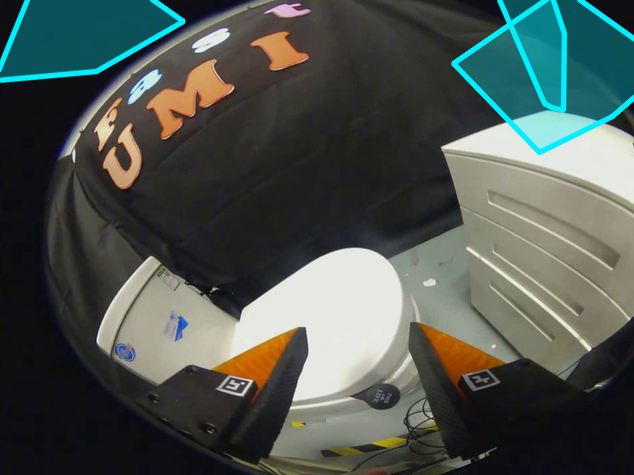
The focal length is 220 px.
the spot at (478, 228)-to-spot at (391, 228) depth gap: 77 centimetres.
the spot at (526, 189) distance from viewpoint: 16 centimetres.
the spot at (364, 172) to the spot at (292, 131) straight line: 38 centimetres.
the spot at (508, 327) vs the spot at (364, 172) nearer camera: The spot at (508, 327).
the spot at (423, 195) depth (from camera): 99 centimetres.
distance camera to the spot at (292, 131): 79 centimetres.
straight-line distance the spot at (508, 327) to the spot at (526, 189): 44 centimetres.
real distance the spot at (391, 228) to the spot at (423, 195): 26 centimetres.
